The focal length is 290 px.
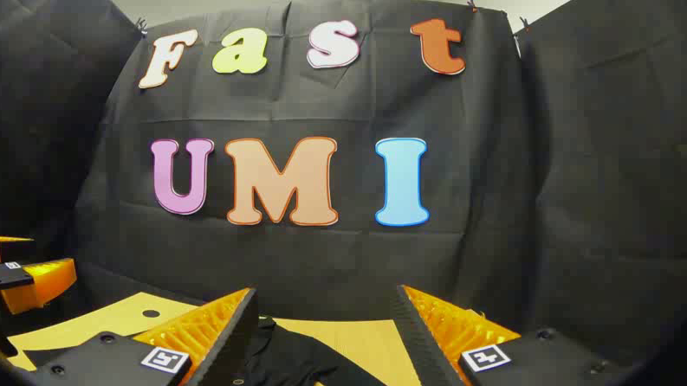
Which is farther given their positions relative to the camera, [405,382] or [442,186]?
[442,186]

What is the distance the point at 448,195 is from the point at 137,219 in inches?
42.33

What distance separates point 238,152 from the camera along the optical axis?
0.849 metres

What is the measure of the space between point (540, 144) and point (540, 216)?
28.1 cm

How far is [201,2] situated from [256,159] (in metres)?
1.311

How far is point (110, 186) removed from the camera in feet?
2.867

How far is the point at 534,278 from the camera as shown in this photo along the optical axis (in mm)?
787

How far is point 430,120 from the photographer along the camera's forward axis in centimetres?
82.8

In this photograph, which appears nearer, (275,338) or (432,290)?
(275,338)

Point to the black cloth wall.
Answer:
[596,193]

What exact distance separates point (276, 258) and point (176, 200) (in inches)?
16.41

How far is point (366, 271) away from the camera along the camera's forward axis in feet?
2.642

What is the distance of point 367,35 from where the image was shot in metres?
0.864

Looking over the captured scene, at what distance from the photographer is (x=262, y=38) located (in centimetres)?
90.9

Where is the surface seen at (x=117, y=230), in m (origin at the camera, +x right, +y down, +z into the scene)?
(-0.881, 0.178, 0.852)

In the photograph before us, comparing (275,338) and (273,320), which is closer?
(275,338)

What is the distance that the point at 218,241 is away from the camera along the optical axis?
2.739ft

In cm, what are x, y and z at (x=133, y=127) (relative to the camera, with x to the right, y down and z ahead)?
(-84.0, -29.8, 89.7)
